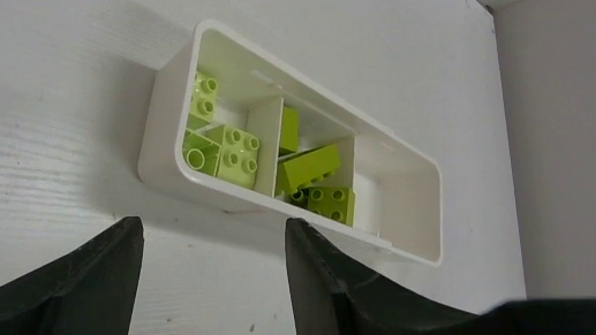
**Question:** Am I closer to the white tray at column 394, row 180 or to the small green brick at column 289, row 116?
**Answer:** the small green brick

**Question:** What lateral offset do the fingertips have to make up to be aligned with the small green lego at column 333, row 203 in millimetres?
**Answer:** 78 mm to the right

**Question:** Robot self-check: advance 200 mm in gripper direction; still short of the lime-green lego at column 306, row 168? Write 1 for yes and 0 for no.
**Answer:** 0

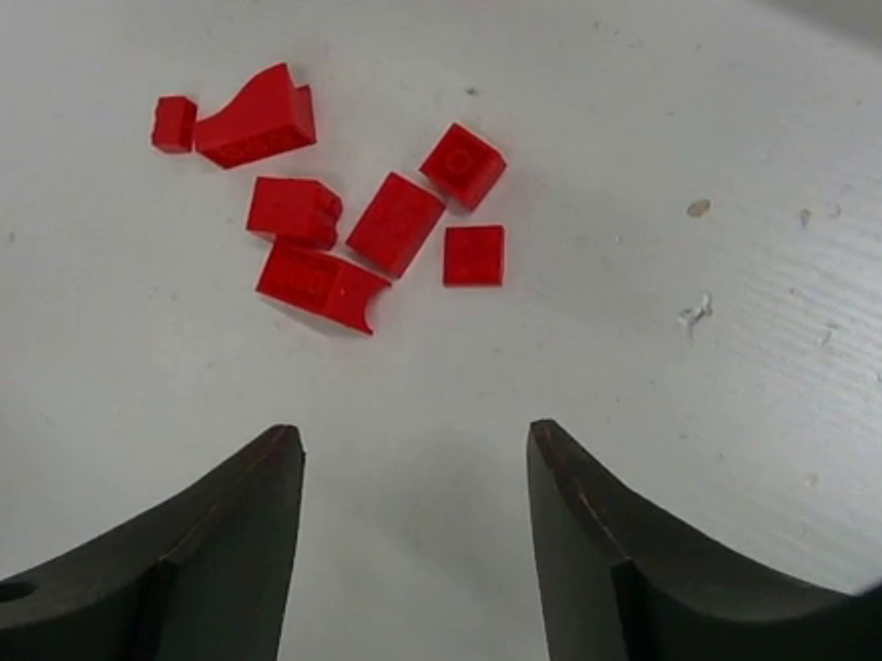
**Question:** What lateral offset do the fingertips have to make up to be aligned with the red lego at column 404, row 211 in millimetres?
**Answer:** 4 mm to the left

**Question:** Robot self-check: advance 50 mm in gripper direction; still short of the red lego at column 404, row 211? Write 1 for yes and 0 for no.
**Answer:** 1

